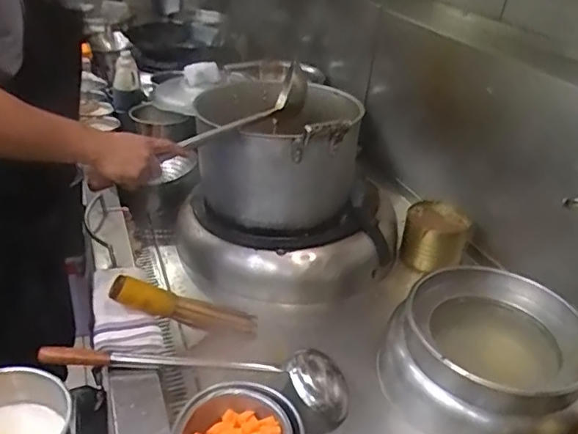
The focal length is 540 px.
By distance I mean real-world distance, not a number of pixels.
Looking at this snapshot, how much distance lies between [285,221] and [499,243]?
21.37 inches

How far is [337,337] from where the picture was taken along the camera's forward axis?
1278mm

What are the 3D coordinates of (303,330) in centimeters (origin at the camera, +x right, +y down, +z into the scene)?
(3.3, 25.9, 124.5)

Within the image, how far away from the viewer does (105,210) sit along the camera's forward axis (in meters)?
1.274

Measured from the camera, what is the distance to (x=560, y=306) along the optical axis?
0.965m

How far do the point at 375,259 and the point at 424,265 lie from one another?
14.7 centimetres

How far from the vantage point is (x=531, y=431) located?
87.2cm

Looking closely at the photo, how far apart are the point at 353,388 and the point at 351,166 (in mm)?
522

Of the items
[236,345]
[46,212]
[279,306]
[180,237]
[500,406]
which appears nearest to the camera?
[500,406]

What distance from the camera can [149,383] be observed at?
877mm

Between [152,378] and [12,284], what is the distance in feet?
1.298

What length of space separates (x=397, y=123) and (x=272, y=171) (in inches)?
27.36

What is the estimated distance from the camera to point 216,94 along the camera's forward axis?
1.264m

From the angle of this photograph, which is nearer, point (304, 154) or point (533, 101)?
point (304, 154)

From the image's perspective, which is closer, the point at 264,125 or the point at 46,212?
the point at 46,212

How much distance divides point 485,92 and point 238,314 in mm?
766

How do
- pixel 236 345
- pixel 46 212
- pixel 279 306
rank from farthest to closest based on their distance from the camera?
pixel 279 306
pixel 236 345
pixel 46 212

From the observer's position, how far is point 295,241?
3.956 feet

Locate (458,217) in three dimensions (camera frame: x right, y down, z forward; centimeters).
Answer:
(41.4, 0.1, 133.3)

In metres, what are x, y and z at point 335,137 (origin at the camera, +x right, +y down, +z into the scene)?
(0.091, -0.156, 1.067)

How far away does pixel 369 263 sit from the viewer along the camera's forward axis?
1.227 meters

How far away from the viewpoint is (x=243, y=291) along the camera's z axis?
3.969 feet
